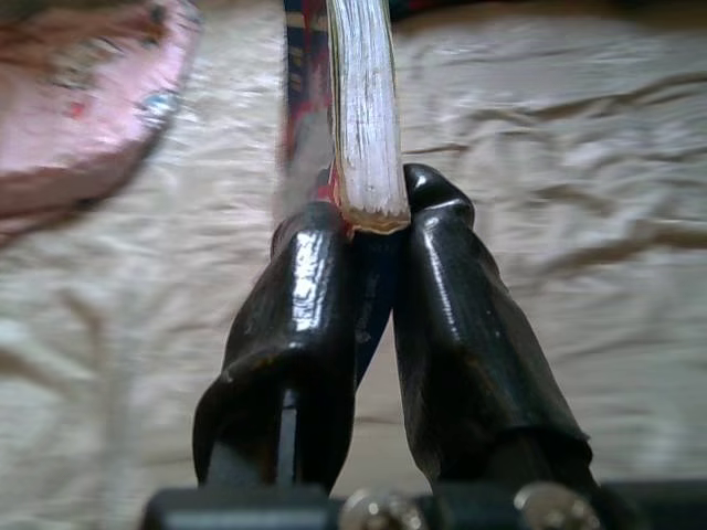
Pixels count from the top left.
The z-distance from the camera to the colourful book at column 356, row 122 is 8.2cm.
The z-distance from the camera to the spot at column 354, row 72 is 8.7cm.
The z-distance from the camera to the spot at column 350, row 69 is 8.7cm.
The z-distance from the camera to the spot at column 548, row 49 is 84.4cm.
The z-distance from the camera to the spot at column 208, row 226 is 59.9cm.
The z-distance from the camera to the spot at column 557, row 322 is 44.0cm.
